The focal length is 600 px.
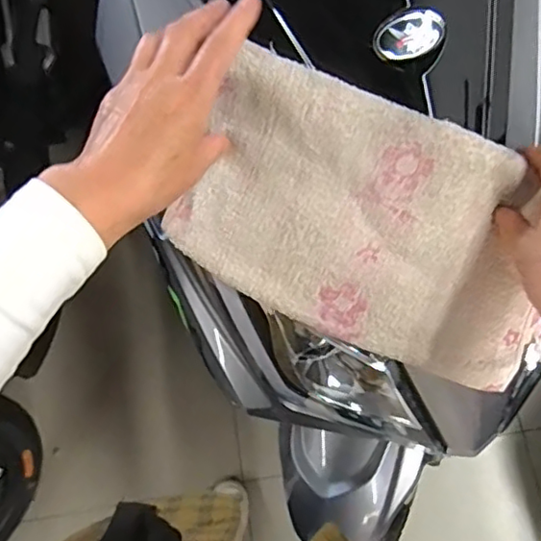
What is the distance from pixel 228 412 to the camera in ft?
4.33

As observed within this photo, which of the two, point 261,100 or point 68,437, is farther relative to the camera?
point 68,437

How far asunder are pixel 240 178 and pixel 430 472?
0.84 meters

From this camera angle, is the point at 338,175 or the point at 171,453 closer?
the point at 338,175

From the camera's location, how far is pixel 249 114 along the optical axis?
439 millimetres

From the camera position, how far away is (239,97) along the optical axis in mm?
436

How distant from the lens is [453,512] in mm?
1037

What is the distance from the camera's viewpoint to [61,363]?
1.30 m

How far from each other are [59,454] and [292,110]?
108.1cm

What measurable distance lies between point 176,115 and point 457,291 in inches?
9.74

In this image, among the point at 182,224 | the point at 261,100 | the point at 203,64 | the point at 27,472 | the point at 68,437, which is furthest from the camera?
the point at 68,437

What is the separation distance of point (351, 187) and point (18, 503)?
3.389 ft

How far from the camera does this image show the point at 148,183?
377mm

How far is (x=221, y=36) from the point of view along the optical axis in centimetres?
39.1

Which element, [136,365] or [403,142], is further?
[136,365]

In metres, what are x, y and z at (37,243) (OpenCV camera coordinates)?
(-0.133, -0.015, 0.354)

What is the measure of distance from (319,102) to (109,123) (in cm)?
13.9

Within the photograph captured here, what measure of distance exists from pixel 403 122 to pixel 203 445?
40.97 inches

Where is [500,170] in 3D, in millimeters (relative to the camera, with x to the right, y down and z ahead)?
(166, -72, 433)

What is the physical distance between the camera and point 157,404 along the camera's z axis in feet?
4.37

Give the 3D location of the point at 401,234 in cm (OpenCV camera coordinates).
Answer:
(9.8, -2.7, 45.0)

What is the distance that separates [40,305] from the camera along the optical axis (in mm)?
360

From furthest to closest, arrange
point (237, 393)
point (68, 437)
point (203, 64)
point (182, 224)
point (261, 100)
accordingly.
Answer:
1. point (68, 437)
2. point (237, 393)
3. point (182, 224)
4. point (261, 100)
5. point (203, 64)
